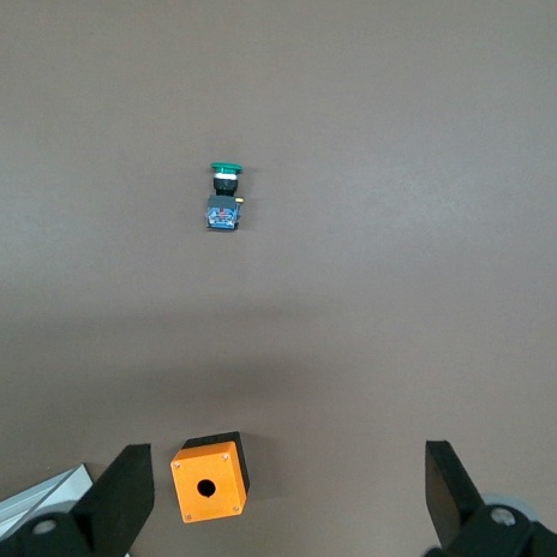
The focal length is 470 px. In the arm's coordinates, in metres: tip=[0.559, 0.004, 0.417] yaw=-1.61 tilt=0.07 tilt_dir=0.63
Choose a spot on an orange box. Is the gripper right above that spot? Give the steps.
Orange box: at (209, 479)
Where the gripper would land: (322, 306)
Gap right in the image ≈ -0.134 m
Gap up in the image ≈ -0.197 m
Image right, in the arm's axes = (cos(yaw), sin(yaw)) = (cos(-1.61), sin(-1.61)) = (-0.039, -0.999)
Image up, in the arm's axes = (-sin(yaw), cos(yaw)) = (0.999, -0.039)
Move = gap right · image right + gap up · image up = -0.134 · (-0.039, -0.999) + (-0.197) · (0.999, -0.039) = (-0.192, 0.142) m
New position = tip + move = (0.559, 0.004) + (-0.192, 0.142) = (0.367, 0.146) m
Length of the move = √((-0.192)² + 0.142²) = 0.239 m
Lined up (within 0.02 m)? 0.239 ≥ 0.02, so no
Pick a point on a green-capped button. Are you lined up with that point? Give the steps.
Green-capped button: at (223, 196)
Where the gripper would land: (322, 306)
Gap right in the image ≈ -0.114 m
Gap up in the image ≈ 0.138 m
Image right, in the arm's axes = (cos(yaw), sin(yaw)) = (cos(-1.61), sin(-1.61)) = (-0.039, -0.999)
Image up, in the arm's axes = (-sin(yaw), cos(yaw)) = (0.999, -0.039)
Move = gap right · image right + gap up · image up = -0.114 · (-0.039, -0.999) + 0.138 · (0.999, -0.039) = (0.142, 0.109) m
New position = tip + move = (0.559, 0.004) + (0.142, 0.109) = (0.701, 0.113) m
Length of the move = √(0.142² + 0.109²) = 0.179 m
Lined up (within 0.02 m)? 0.179 ≥ 0.02, so no
